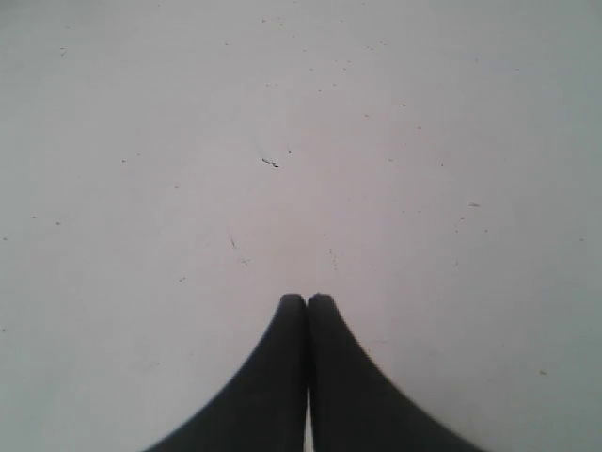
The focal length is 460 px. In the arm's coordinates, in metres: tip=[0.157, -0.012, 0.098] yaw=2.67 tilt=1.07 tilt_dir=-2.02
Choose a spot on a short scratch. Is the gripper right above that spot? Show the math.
Short scratch: at (271, 163)
Going straight down, the gripper lands at: (311, 443)
Gap right in the image ≈ -0.025 m
Gap up in the image ≈ 0.176 m
Image right, in the arm's axes = (cos(yaw), sin(yaw)) = (cos(2.67), sin(2.67)) = (-0.891, 0.454)
Image up, in the arm's axes = (-sin(yaw), cos(yaw)) = (-0.454, -0.891)
Move = gap right × image right + gap up × image up = -0.025 × (-0.891, 0.454) + 0.176 × (-0.454, -0.891) = (-0.058, -0.168) m
New position = tip + move = (0.157, -0.012) + (-0.058, -0.168) = (0.099, -0.180) m
Distance to move = √((-0.058)² + (-0.168)²) = 0.178 m
Lined up (within 0.02 m)? 0.178 ≥ 0.02, so no
